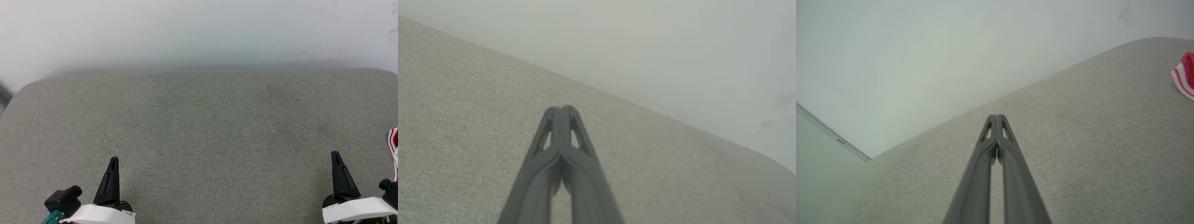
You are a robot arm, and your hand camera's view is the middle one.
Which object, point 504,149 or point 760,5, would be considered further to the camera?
point 760,5

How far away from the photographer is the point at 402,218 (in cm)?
16.7

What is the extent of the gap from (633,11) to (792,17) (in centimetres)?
39.1

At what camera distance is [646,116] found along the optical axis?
1.535 ft

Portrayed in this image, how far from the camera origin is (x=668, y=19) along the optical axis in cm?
59.9

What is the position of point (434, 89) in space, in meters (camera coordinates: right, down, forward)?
(-0.172, -0.023, 0.265)

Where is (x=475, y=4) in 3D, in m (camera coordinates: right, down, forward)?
(-0.252, -0.226, 0.518)

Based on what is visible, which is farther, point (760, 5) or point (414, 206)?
point (760, 5)

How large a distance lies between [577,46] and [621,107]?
228 millimetres

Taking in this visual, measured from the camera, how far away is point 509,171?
235 millimetres

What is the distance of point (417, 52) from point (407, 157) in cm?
17.1

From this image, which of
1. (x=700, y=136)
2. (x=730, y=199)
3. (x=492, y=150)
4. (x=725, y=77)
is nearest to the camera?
(x=492, y=150)

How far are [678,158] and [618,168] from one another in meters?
0.13

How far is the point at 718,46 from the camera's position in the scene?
25.95 inches

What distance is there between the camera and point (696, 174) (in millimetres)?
386

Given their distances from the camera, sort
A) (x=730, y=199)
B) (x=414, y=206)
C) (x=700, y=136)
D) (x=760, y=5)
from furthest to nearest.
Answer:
(x=760, y=5), (x=700, y=136), (x=730, y=199), (x=414, y=206)

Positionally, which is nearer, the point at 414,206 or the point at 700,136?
the point at 414,206

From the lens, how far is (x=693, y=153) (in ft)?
1.43

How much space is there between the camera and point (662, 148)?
39.9 centimetres

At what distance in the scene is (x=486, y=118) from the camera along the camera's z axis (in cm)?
27.0

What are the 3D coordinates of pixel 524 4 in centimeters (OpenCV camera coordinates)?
(-15.2, -22.8, 53.2)

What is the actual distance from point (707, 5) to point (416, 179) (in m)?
0.63

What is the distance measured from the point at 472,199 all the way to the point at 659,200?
0.646 ft
